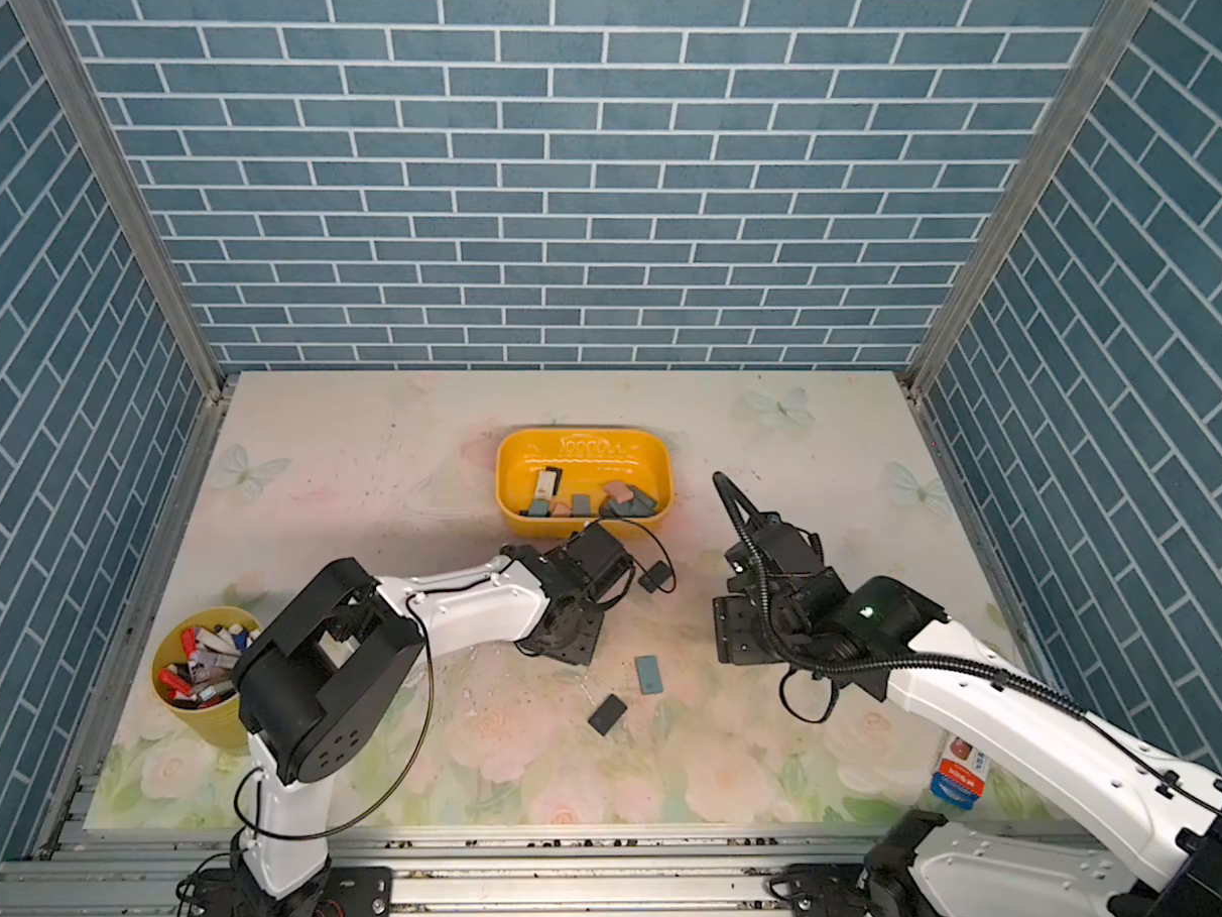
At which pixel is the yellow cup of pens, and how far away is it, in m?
(197, 677), 0.781 m
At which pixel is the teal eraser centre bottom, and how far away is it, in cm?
(650, 682), 90.1 cm
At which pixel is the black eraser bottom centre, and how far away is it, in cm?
(611, 710), 88.3 cm
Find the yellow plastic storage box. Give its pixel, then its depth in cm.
(591, 458), 112.4 cm
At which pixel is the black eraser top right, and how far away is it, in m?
(659, 572), 0.993 m
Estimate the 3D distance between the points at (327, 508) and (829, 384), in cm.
83.6
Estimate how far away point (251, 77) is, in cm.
89.0
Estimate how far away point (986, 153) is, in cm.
97.6
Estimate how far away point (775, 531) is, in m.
0.629
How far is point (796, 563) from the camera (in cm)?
61.8
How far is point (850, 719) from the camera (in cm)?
88.3
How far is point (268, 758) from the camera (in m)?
0.528
